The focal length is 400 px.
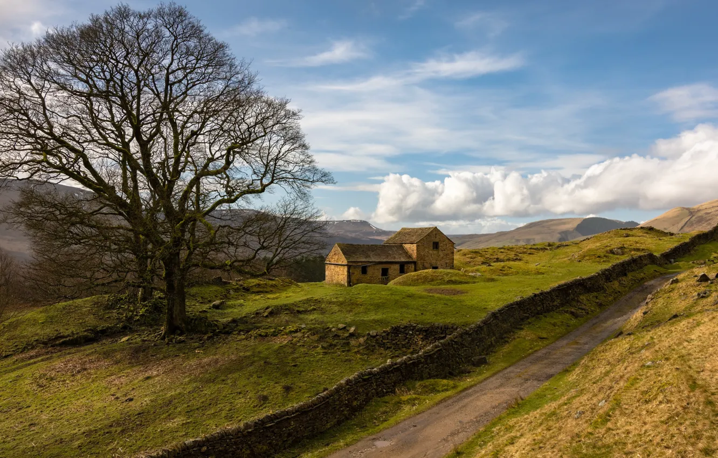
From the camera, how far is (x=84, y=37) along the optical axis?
21547mm

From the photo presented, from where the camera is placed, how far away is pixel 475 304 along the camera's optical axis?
107 feet

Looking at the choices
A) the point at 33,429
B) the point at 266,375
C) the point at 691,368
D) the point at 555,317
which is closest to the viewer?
the point at 691,368

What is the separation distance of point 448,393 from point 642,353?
27.3 ft

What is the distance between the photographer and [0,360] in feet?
76.5

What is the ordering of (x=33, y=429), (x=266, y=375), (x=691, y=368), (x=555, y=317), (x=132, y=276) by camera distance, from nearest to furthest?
(x=691, y=368)
(x=33, y=429)
(x=266, y=375)
(x=132, y=276)
(x=555, y=317)

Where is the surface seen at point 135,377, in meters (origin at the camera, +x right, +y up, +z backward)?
(-11.30, -7.52, -20.11)

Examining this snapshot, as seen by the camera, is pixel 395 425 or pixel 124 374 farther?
pixel 124 374

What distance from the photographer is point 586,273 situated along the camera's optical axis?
46.2 m

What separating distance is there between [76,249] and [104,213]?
247cm

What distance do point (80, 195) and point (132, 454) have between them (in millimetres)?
17189

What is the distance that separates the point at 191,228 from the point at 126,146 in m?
5.88

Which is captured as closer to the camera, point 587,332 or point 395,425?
point 395,425

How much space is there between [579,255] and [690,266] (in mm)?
14655

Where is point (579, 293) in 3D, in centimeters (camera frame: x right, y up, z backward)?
(1953, -571, -3534)

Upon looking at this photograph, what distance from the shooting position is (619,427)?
1015 cm

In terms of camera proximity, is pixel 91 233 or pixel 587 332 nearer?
pixel 91 233

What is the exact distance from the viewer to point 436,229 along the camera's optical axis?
5881cm

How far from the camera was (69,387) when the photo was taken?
19.2 m

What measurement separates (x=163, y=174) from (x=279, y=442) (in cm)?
1634

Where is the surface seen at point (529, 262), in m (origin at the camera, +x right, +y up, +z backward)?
(28.78, -5.61, -67.44)

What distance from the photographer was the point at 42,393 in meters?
18.6

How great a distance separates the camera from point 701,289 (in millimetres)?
24672
